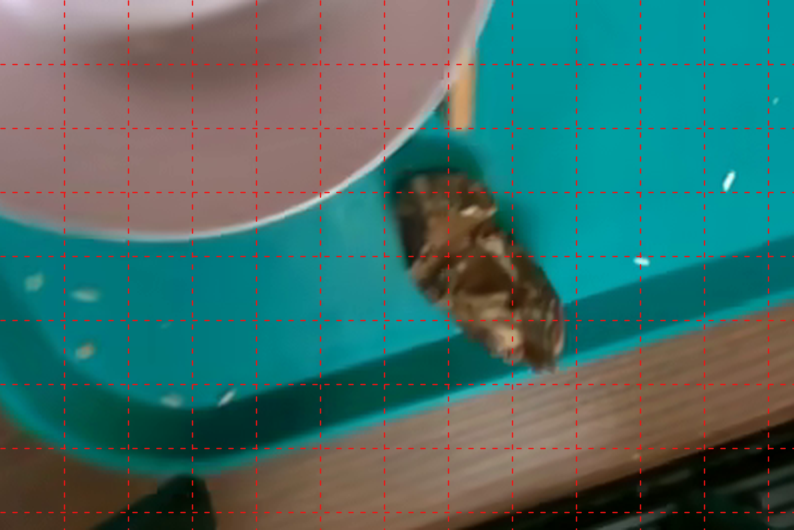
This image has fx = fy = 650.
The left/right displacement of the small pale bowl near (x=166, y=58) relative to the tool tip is 62 millimeters to the left.
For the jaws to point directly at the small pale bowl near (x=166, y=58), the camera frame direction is up.
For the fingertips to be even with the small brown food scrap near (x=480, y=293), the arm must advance 85 millimeters.
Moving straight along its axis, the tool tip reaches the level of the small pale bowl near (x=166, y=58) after 79 millimeters.
